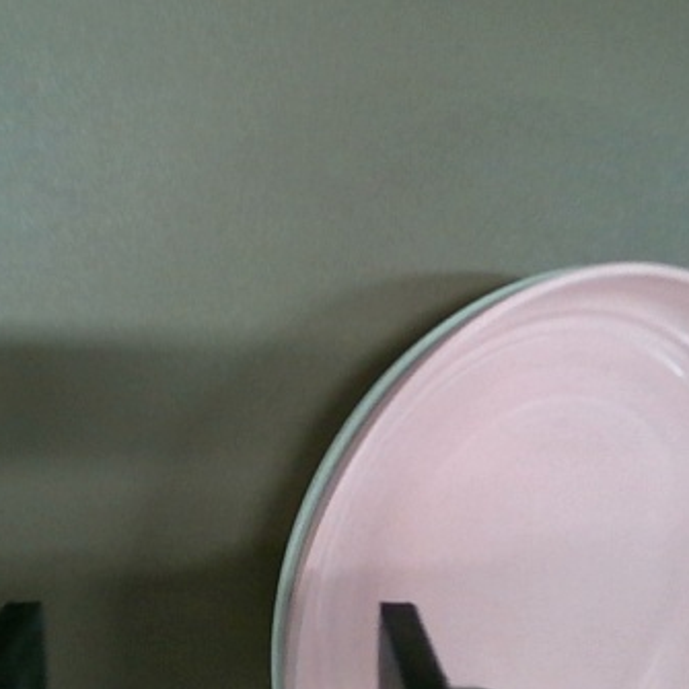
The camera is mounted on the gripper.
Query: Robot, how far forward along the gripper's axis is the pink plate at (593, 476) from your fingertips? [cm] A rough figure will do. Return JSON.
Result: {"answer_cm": 8}
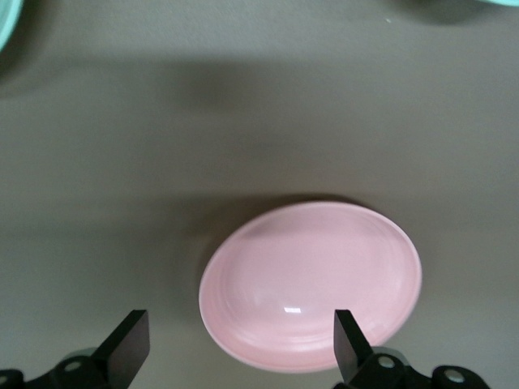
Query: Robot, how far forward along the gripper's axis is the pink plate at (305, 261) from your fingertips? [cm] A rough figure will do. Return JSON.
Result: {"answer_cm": 12}
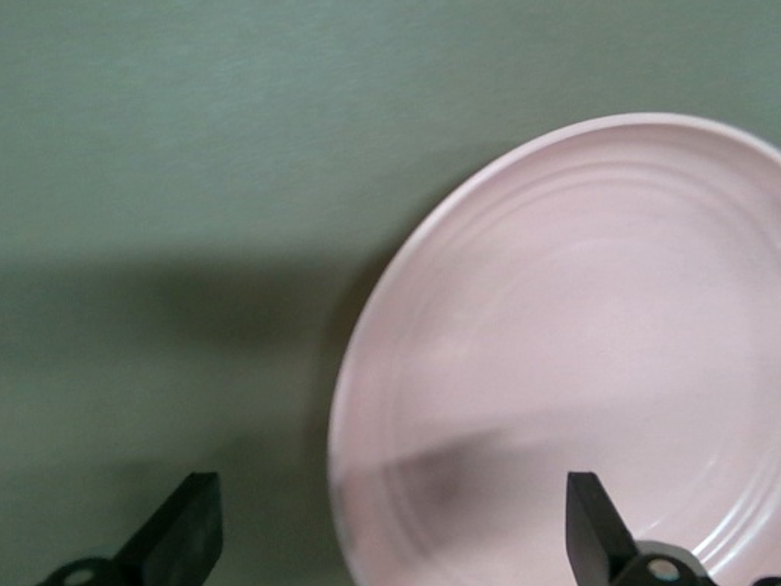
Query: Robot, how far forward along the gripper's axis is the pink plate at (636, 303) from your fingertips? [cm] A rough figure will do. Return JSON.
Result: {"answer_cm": 4}
